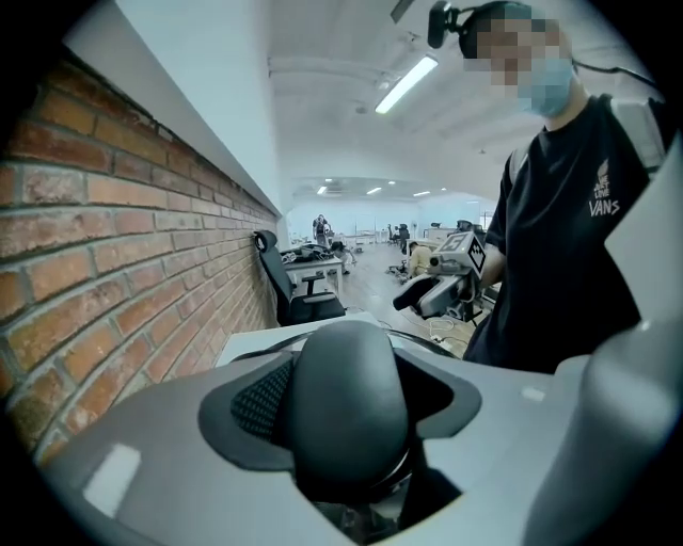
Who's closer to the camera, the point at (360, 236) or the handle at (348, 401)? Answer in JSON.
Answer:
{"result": "handle at (348, 401)"}
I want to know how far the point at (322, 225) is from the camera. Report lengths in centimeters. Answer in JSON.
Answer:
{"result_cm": 468.6}
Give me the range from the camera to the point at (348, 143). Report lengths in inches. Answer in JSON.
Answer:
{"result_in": 105.0}
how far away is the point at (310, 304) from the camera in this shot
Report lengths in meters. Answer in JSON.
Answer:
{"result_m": 1.282}
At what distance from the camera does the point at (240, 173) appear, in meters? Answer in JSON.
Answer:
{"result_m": 0.602}
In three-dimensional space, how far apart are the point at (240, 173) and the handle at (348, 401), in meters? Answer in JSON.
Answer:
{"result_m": 0.881}
